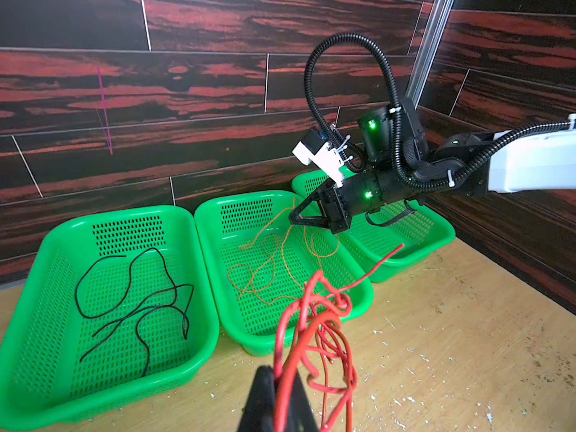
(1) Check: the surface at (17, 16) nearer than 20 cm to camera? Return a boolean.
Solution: False
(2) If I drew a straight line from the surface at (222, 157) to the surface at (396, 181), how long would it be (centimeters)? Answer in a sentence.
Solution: From the surface at (222, 157) to the surface at (396, 181) it is 40.5 cm.
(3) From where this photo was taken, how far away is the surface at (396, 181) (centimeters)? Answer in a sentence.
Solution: From the viewpoint of this photo, the surface at (396, 181) is 37.6 cm away.
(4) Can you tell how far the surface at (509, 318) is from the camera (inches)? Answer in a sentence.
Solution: From the viewpoint of this photo, the surface at (509, 318) is 23.0 in away.
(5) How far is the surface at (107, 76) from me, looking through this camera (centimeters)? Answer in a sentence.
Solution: The camera sees the surface at (107, 76) at a depth of 44.7 cm.
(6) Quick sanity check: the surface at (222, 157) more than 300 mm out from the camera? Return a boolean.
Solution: True
